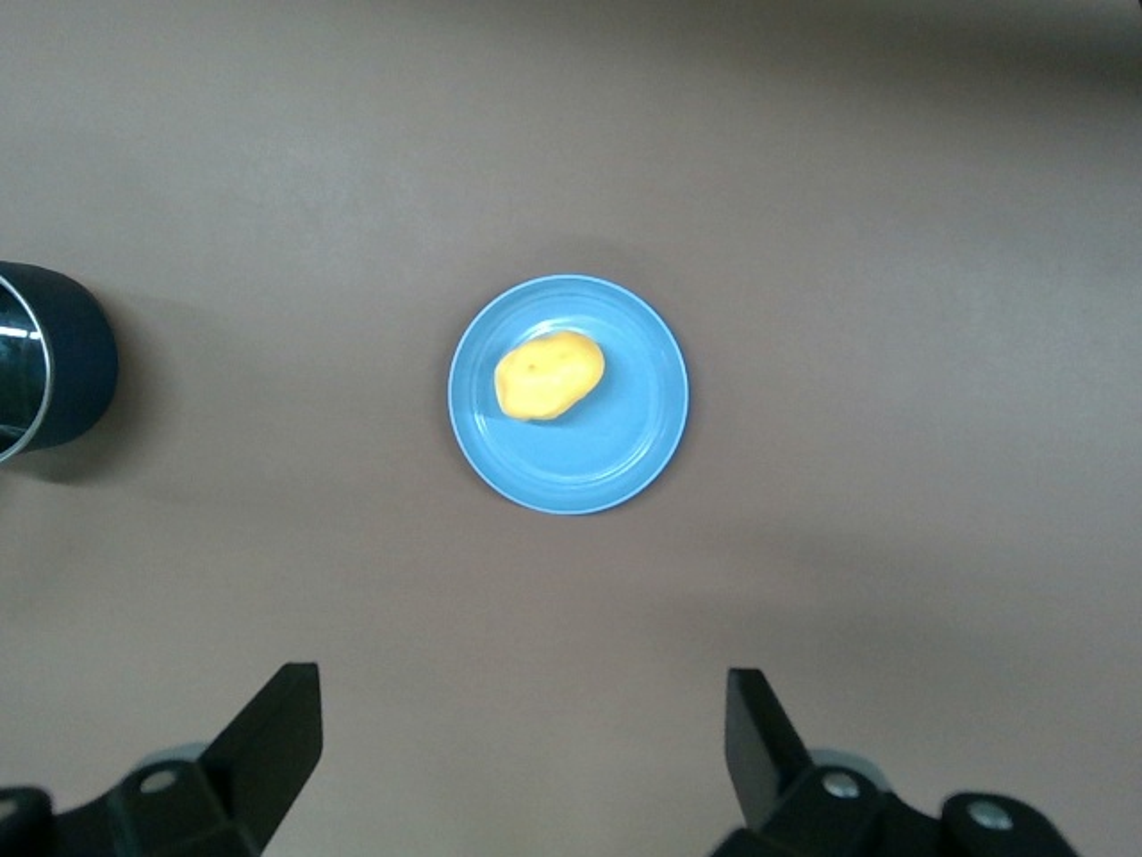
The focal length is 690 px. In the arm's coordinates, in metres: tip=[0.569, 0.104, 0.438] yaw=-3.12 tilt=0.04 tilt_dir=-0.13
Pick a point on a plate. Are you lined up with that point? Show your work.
Plate: at (580, 463)
Spot straight below the gripper: (579, 445)
Error right in the image ~ 0.001 m
Error up in the image ~ -0.016 m
Image right, in the arm's axes = (cos(yaw), sin(yaw)) = (cos(-3.12), sin(-3.12)) = (-1.000, -0.022)
Image up, in the arm's axes = (-sin(yaw), cos(yaw)) = (0.022, -1.000)
Move = error right * image right + error up * image up = 0.001 * (-1.000, -0.022) + (-0.016) * (0.022, -1.000) = (-0.001, 0.016) m
Target = tip + move = (0.569, 0.104) + (-0.001, 0.016) = (0.568, 0.120) m
Distance to move = sqrt((-0.001)**2 + 0.016**2) = 0.016 m
Lined up (within 0.02 m)? 0.016 < 0.02, so yes
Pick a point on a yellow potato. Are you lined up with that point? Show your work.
Yellow potato: at (548, 374)
Spot straight below the gripper: (579, 445)
Error right in the image ~ -0.022 m
Error up in the image ~ 0.062 m
Image right, in the arm's axes = (cos(yaw), sin(yaw)) = (cos(-3.12), sin(-3.12)) = (-1.000, -0.022)
Image up, in the arm's axes = (-sin(yaw), cos(yaw)) = (0.022, -1.000)
Move = error right * image right + error up * image up = -0.022 * (-1.000, -0.022) + 0.062 * (0.022, -1.000) = (0.023, -0.062) m
Target = tip + move = (0.569, 0.104) + (0.023, -0.062) = (0.592, 0.042) m
Distance to move = sqrt(0.023**2 + (-0.062)**2) = 0.066 m
Lined up (within 0.02 m)? 0.066 >= 0.02, so no
